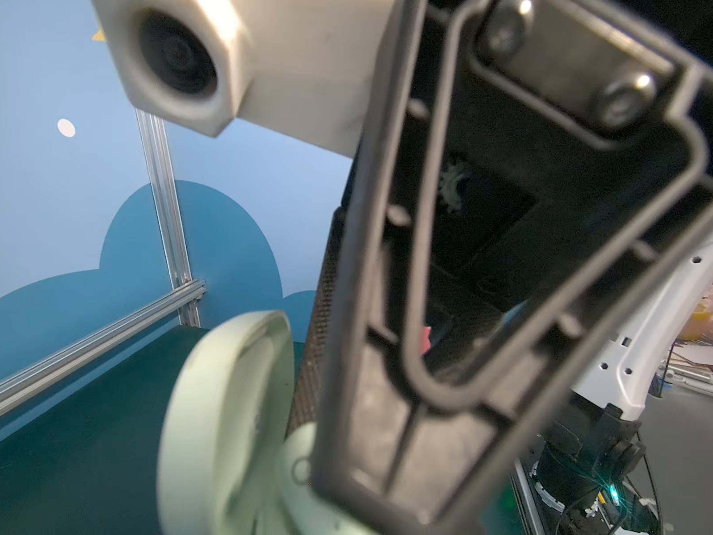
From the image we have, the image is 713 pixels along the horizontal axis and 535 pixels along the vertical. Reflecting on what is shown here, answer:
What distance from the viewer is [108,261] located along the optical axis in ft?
1.74

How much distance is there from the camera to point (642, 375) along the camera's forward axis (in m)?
0.28

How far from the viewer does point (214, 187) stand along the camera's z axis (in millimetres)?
619

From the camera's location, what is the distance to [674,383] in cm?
58.0

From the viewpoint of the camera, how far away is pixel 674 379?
58.4 cm

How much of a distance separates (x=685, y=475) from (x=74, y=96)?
1.03 meters

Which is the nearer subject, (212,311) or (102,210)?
(102,210)

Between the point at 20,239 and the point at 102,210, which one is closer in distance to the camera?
the point at 20,239

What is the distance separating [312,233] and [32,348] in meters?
0.47

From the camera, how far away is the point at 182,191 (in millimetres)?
631

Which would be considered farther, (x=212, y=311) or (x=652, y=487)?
(x=212, y=311)

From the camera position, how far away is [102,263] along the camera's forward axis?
0.52 meters

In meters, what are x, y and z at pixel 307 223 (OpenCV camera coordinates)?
(-0.100, -0.080, 0.611)

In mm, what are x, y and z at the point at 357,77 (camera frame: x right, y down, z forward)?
(0, -46, 82)

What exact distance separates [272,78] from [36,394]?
0.56 metres

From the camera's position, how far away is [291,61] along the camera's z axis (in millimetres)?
81

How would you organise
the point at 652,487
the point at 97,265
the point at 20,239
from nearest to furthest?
1. the point at 652,487
2. the point at 20,239
3. the point at 97,265

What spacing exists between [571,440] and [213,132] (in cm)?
41.1

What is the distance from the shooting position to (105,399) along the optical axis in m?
0.47

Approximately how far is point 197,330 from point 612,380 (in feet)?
2.36

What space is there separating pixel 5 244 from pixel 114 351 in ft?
0.74

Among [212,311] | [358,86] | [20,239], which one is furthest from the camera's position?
[212,311]

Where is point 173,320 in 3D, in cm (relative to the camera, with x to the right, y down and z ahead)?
(-42.1, 11.6, 67.2)
